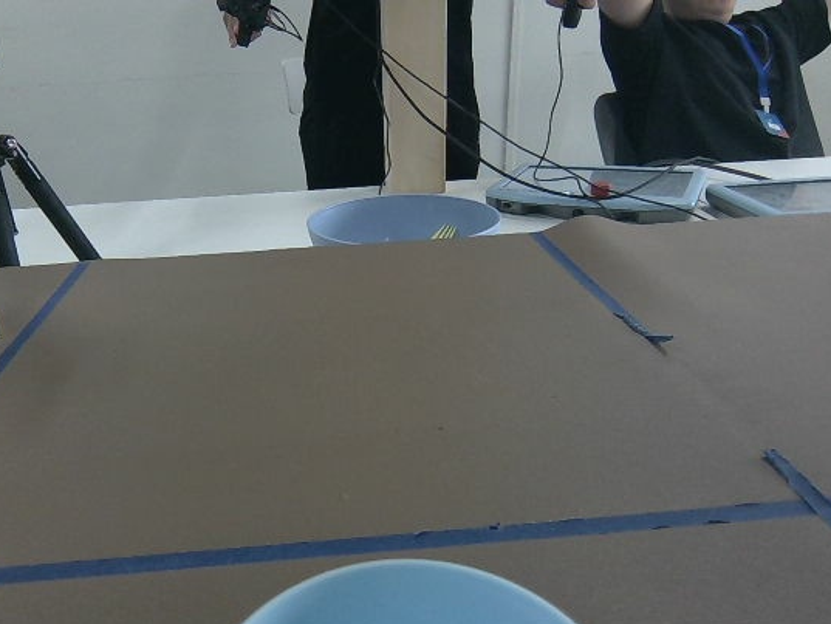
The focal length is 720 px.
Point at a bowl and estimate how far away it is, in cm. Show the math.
Pixel: (393, 217)
Opposite edges: (308, 224), (497, 210)
Size in the image = sqrt((497 - 308)^2 + (224 - 210)^2) = 190 px
Physical size: about 19.5 cm
Distance from the camera = focal length * physical size / size in the image = 720 * 19.5 / 190 = 73.9 cm
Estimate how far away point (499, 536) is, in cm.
28.7
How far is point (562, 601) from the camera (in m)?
0.26
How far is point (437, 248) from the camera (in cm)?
61.8
